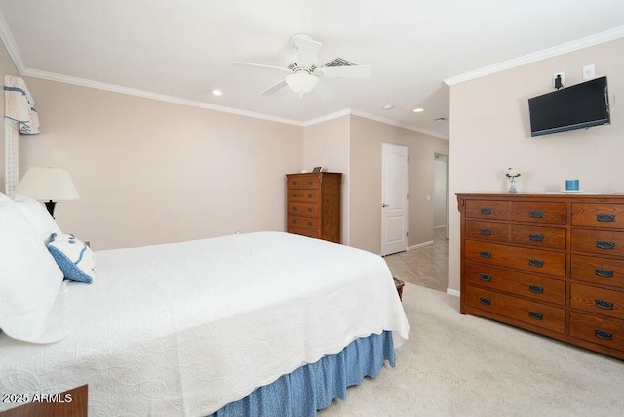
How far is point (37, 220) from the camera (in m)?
1.433
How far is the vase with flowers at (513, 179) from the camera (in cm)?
256.4
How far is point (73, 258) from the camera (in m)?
1.277
